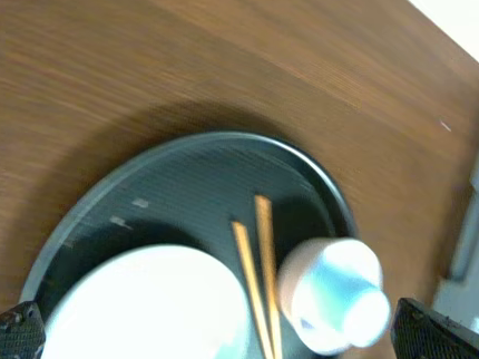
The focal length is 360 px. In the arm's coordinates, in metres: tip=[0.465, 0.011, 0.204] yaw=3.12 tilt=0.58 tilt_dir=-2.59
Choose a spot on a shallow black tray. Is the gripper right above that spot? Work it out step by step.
Shallow black tray: at (170, 197)
Where the gripper would land: (89, 200)
Offset right in the picture ~ 0.070 m
Offset up in the picture ~ -0.005 m
Picture right, in the arm's axes = (cos(yaw), sin(yaw)) = (cos(3.12), sin(3.12)) = (-1.000, 0.022)
Picture up, in the arm's axes = (-sin(yaw), cos(yaw)) = (-0.022, -1.000)
Move = offset right * picture right + offset up * picture up = 0.070 * (-1.000, 0.022) + (-0.005) * (-0.022, -1.000) = (-0.070, 0.007) m
Target = tip + move = (0.465, 0.011) + (-0.070, 0.007) = (0.395, 0.018) m
Length of the move = sqrt((-0.070)**2 + 0.007**2) = 0.070 m
Lined up (within 0.02 m)? 0.070 >= 0.02, so no
